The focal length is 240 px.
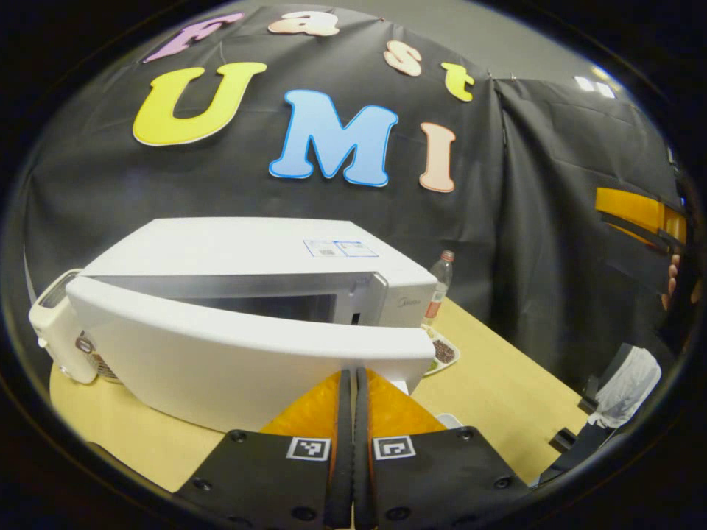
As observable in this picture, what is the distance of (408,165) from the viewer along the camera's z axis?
0.677 meters

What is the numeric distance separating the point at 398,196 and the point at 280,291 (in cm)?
58.7

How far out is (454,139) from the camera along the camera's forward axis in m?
0.704

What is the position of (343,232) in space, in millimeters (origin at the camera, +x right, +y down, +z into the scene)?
(-17, -62, 397)

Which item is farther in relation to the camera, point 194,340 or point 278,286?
point 278,286

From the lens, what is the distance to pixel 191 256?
0.216 meters

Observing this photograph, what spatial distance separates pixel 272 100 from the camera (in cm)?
43.2

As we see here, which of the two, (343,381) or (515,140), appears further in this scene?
(515,140)

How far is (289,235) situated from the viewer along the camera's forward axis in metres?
0.337

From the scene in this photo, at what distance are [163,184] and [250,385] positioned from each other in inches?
21.63

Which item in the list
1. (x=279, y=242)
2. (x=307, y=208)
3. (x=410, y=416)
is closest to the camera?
(x=410, y=416)

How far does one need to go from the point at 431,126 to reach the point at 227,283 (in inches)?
32.34

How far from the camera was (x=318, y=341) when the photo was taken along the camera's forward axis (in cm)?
12.8

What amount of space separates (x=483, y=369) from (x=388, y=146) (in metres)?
0.738

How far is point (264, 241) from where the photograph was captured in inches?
11.65

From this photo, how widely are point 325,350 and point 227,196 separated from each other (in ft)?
1.712

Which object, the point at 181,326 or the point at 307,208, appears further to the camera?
the point at 307,208

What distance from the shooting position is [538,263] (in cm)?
75.9

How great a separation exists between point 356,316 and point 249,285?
0.142 m

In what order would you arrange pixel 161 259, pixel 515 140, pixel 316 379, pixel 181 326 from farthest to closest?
pixel 515 140, pixel 161 259, pixel 316 379, pixel 181 326

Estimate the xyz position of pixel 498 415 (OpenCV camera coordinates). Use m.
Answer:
(0.299, 0.344, 0.312)

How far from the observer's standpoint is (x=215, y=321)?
12.1 centimetres

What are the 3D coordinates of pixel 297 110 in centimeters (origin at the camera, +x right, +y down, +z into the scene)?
(-14.1, -45.7, 47.5)
